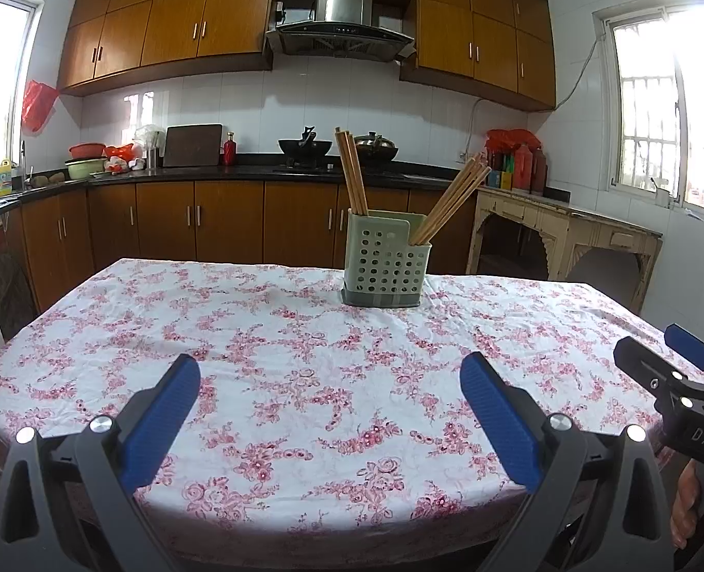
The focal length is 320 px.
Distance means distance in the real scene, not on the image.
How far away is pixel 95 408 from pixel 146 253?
5.425ft

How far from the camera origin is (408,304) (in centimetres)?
51.4

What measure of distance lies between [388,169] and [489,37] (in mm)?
1228

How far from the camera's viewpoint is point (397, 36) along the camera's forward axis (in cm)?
136.5

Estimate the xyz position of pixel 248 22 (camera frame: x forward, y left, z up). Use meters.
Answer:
(1.280, 0.575, 1.515)

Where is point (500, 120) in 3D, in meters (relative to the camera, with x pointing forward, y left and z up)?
(2.031, -1.182, 1.262)

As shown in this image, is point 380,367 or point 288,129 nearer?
point 380,367

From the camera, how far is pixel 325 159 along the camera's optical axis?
1.889 meters

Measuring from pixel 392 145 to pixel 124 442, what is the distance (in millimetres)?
1898

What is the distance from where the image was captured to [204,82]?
5.533 ft

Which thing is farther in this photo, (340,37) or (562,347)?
(340,37)

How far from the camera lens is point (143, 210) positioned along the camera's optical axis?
56.70 inches

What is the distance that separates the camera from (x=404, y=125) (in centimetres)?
198.5

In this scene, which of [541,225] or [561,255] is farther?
[541,225]

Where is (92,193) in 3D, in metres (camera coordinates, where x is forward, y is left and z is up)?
(1.341, 1.526, 0.530)

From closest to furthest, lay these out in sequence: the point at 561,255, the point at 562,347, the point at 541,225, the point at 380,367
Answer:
1. the point at 380,367
2. the point at 562,347
3. the point at 561,255
4. the point at 541,225

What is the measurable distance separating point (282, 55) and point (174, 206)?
1.262m

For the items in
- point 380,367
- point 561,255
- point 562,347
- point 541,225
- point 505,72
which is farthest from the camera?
point 505,72

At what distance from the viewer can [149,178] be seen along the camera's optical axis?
4.538ft

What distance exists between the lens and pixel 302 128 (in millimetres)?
1913

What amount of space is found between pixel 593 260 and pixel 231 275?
5.723 feet

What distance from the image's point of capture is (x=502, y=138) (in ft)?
6.327

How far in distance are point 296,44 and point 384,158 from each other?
0.931 metres
